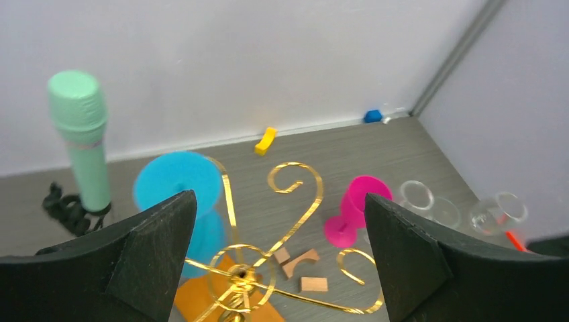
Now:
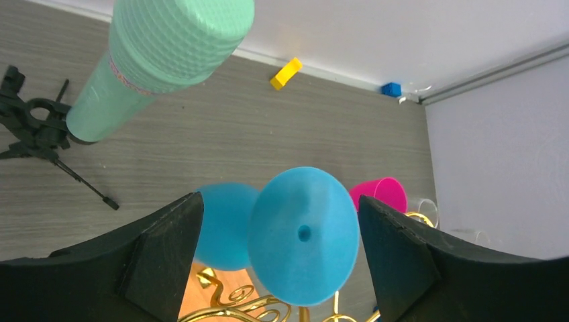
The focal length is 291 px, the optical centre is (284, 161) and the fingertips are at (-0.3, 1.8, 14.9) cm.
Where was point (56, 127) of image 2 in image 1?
[76, 209]
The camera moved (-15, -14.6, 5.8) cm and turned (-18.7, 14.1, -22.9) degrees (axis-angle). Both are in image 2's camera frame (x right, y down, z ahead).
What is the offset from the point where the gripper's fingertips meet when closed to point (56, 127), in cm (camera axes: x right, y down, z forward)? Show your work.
Same point in image 1: (76, 209)
Lens distortion: small
Corrected for the turn = (76, 209) rotated by (18.7, -14.1, 22.9) degrees = (-56, -16)
Disparity in y = -16 - 127 = -143 px
Pixels from centre = -16 - 161 = -177 px
Depth = (focal length * move down - pixels from centre * move ahead) / disparity = (291 * (-14.6) - (-177) * 5.8) / (-143) = (-4248.6 - (-1026.6)) / (-143) = -3222 / (-143) = 22.5 cm
Right of the camera ~ -17.9 cm
Down from the camera ~ -2.7 cm
From the fingertips = (right, down, depth) - fingertips = (-17.9, -2.7, 22.5) - (-0.3, 1.8, 14.9) = (-17.6, -4.5, 7.6) cm
Between the fingers? no
